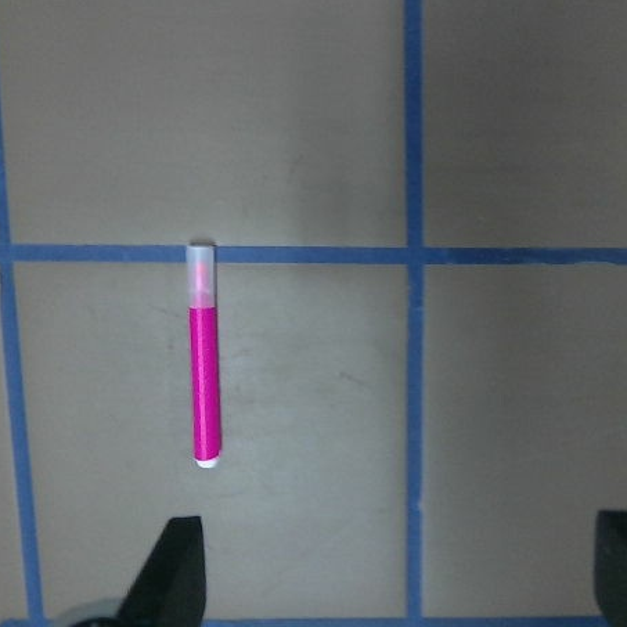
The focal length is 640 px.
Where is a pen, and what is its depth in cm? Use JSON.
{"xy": [198, 253], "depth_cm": 37.3}
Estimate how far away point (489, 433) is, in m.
0.402
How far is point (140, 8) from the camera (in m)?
0.359
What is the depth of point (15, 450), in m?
0.397
